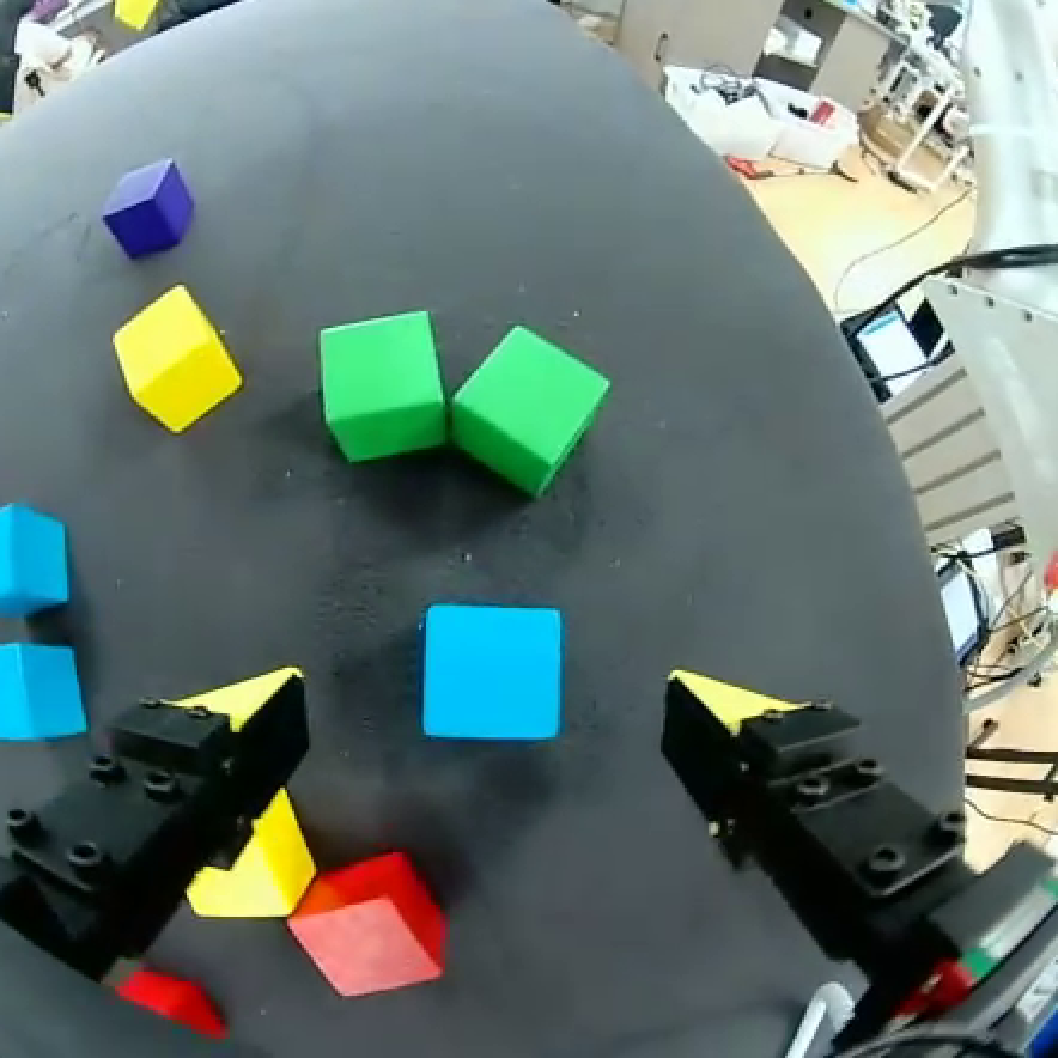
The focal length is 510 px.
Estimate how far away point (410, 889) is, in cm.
10.4
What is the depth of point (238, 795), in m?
0.07
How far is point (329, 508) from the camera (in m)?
0.15
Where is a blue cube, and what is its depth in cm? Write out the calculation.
Pixel: (489, 671)
Edges: (422, 672), (563, 672)
Span in pixels = 563 - 422 = 141 px
Physical span ≈ 3.1 cm
Depth = focal length * physical span / span in pixels = 510 * 3.1 / 141 = 11.2 cm
